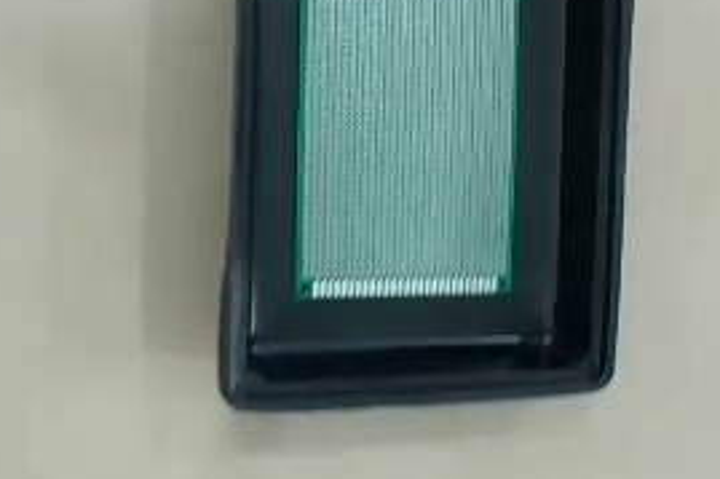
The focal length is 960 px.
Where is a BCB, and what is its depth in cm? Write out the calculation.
Pixel: (410, 121)
Edge pixels: (298, 122), (514, 126)
Size in the image = √((514 − 298)² + (126 − 122)²) = 216 px
Physical size ≈ 7.9 cm
Distance from the camera = focal length × physical size ÷ size in the image = 960 × 7.9 ÷ 216 = 35.1 cm
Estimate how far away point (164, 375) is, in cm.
32.4
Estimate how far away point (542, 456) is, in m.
0.369
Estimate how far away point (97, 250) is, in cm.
31.2
